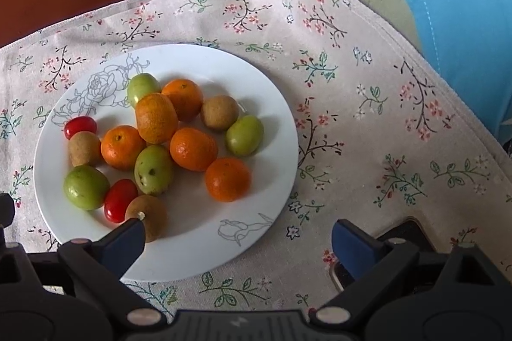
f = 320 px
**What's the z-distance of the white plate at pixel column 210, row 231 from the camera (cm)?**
Around 19.8cm.

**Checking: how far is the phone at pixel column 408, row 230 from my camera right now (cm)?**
Around 19.7cm.

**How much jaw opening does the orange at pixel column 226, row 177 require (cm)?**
Around 2.9cm.

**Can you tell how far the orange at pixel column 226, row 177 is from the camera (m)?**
Around 0.199m.

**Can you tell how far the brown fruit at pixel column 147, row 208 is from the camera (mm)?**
Around 185mm.

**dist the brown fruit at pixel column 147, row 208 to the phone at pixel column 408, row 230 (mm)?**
Around 176mm.

